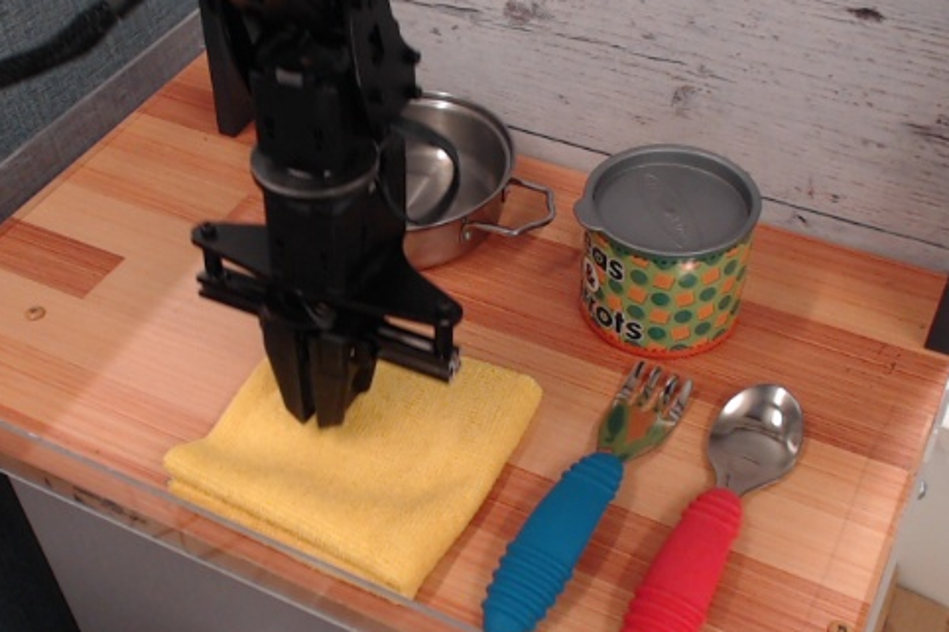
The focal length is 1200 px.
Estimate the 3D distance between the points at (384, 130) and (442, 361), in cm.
8.0
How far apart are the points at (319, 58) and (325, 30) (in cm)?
1.7
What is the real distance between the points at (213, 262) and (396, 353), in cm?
7.7
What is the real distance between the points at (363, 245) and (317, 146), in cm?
4.8
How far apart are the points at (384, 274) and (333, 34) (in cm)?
8.2
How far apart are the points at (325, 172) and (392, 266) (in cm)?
5.3
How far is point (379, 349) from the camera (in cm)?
41.1
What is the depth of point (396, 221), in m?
0.42
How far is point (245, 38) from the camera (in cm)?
35.6
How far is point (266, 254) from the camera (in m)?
0.41
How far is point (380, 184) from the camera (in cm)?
39.6
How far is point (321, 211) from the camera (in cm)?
37.4
